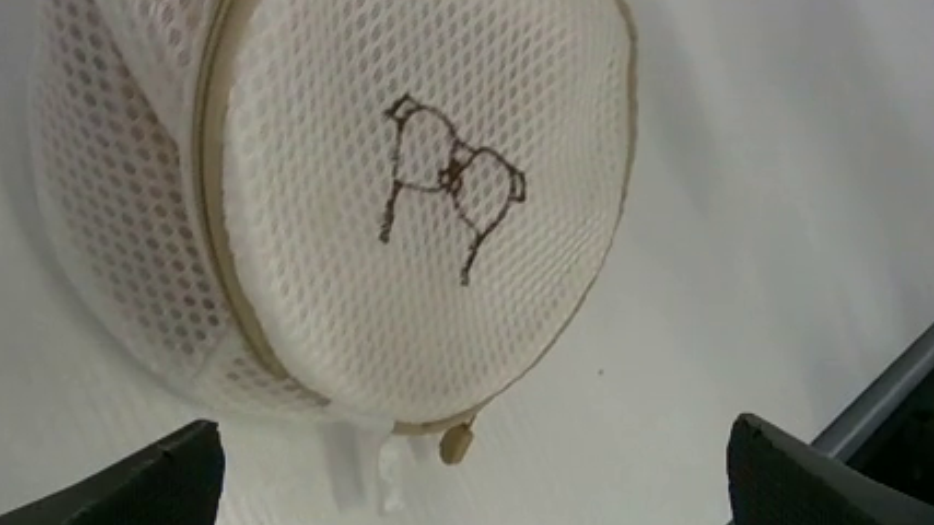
Is the target, the laundry bag at [335, 75], left or right of where the fingers are? Tell me briefly. -> The laundry bag at [335, 75] is positioned to the gripper's left.
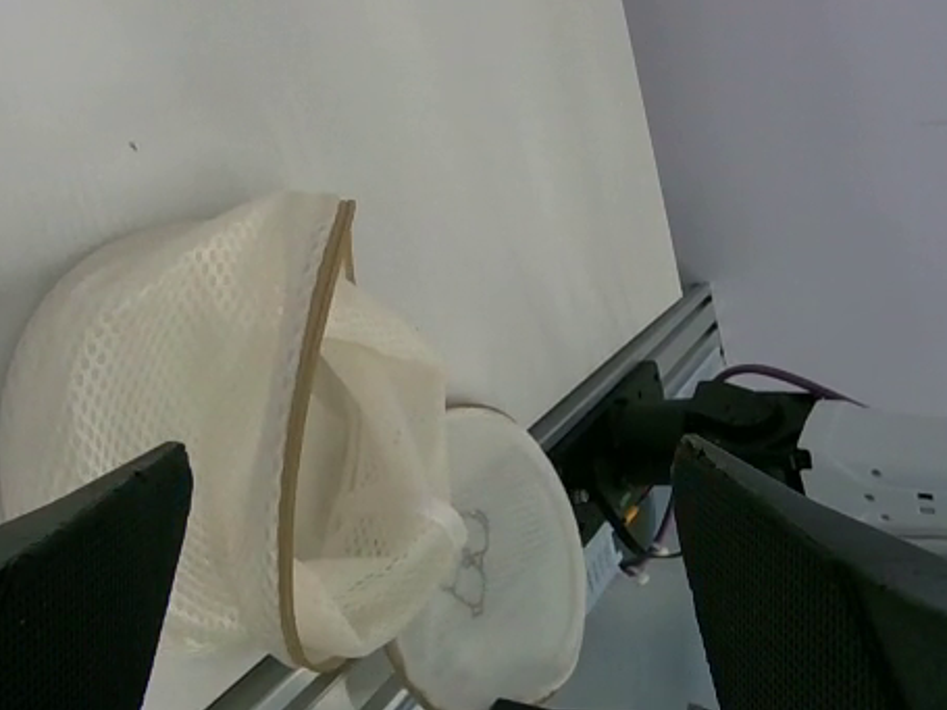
Is the target, the laundry bag at [223, 336], left or right of where the fingers are? Tell me briefly. -> The laundry bag at [223, 336] is positioned to the gripper's left.
